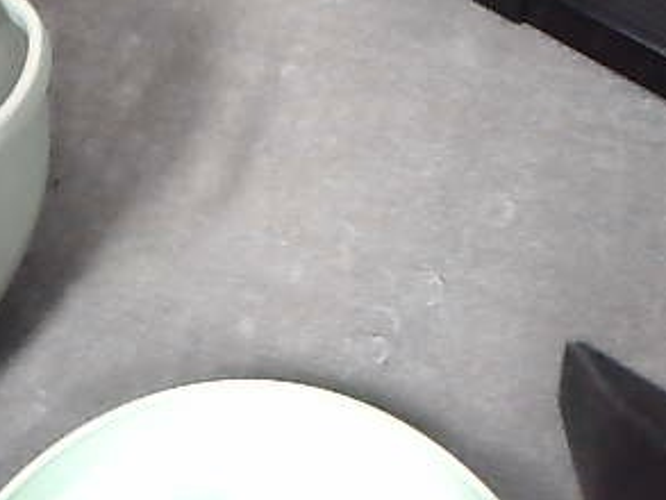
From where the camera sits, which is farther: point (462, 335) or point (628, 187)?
point (628, 187)

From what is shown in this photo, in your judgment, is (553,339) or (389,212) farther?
(389,212)

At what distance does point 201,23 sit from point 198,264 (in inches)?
4.88

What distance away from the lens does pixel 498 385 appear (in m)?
0.37

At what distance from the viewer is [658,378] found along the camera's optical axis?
0.37 metres

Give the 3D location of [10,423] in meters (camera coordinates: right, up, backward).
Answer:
(-0.116, -0.063, -0.371)

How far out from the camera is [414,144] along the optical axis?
417mm

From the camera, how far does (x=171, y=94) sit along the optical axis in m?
0.44

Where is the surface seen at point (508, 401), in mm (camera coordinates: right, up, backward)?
(59, -50, -365)

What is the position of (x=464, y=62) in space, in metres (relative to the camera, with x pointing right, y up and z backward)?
(0.056, 0.079, -0.435)

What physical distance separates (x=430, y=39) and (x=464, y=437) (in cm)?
17.4

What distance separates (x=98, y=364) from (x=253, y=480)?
7.4cm

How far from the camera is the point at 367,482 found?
34.4 cm

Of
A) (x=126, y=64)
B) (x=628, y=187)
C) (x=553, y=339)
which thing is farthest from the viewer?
(x=126, y=64)

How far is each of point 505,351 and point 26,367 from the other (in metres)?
0.17

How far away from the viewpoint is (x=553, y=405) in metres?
0.36

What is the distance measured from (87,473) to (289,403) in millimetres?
70

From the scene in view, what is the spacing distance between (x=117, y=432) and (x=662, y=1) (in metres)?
0.28

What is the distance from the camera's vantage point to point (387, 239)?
0.40m

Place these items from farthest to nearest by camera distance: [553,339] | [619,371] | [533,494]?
[553,339]
[533,494]
[619,371]

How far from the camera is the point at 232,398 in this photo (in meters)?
0.34

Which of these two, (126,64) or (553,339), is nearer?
(553,339)

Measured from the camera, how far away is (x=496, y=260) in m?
0.39
